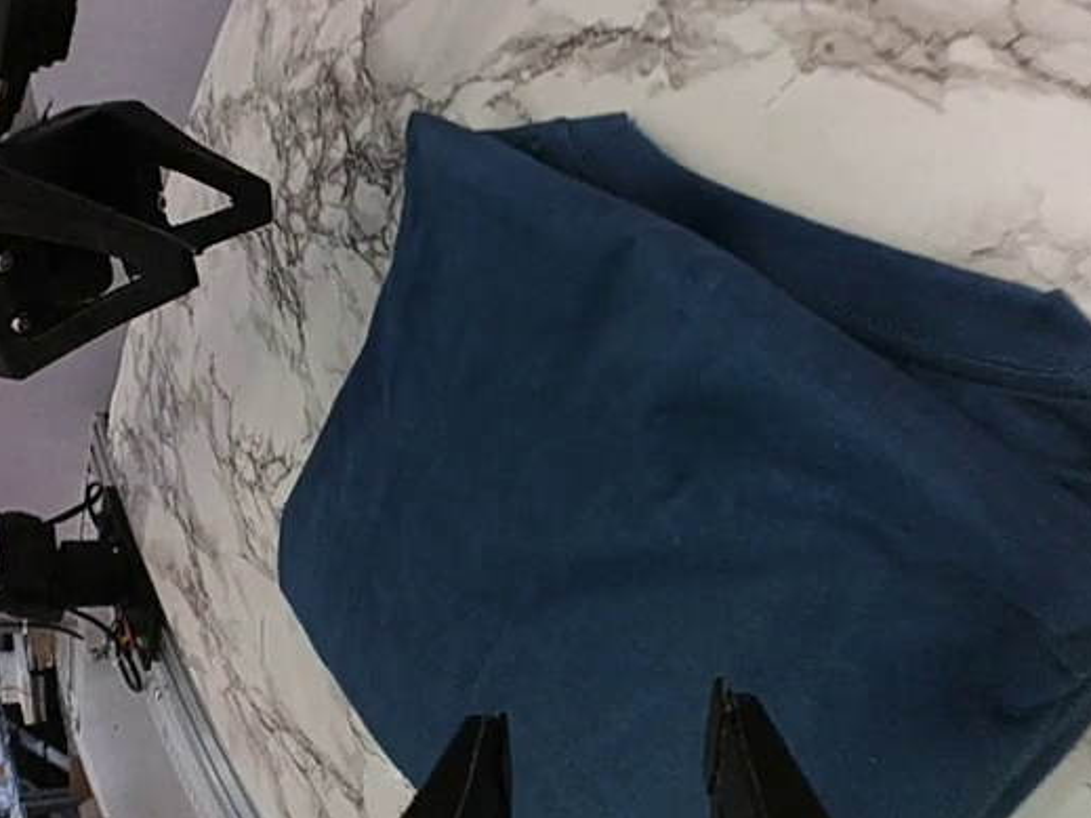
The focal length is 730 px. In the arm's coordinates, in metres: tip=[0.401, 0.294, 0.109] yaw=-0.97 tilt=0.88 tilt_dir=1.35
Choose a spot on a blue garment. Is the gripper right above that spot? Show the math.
Blue garment: at (667, 436)
Where the gripper would land: (828, 630)
Error right in the picture ≈ -0.046 m
Error up in the picture ≈ 0.052 m
Picture right, in the arm's axes = (cos(yaw), sin(yaw)) = (cos(-0.97), sin(-0.97)) = (0.565, -0.825)
Picture up, in the arm's axes = (-sin(yaw), cos(yaw)) = (0.825, 0.565)
Move = error right × picture right + error up × picture up = -0.046 × (0.565, -0.825) + 0.052 × (0.825, 0.565) = (0.017, 0.067) m
Goal = tip + move = (0.401, 0.294) + (0.017, 0.067) = (0.418, 0.361) m
Length of the move = √(0.017² + 0.067²) = 0.069 m
Lined up (within 0.02 m)? 0.069 ≥ 0.02, so no
